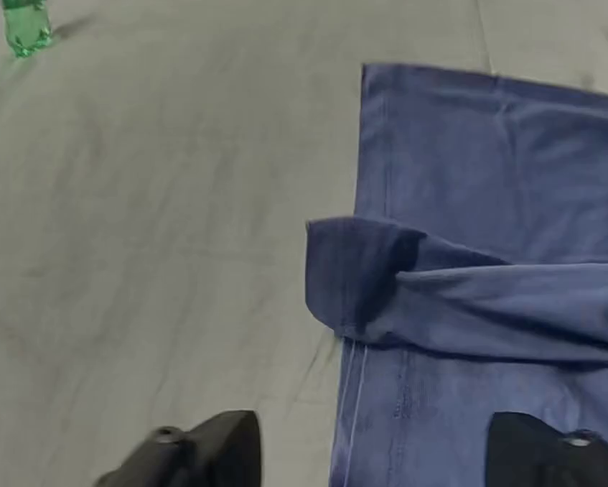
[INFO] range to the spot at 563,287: 16 cm.
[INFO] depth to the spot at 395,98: 26 cm.
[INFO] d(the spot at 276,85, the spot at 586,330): 25 cm.
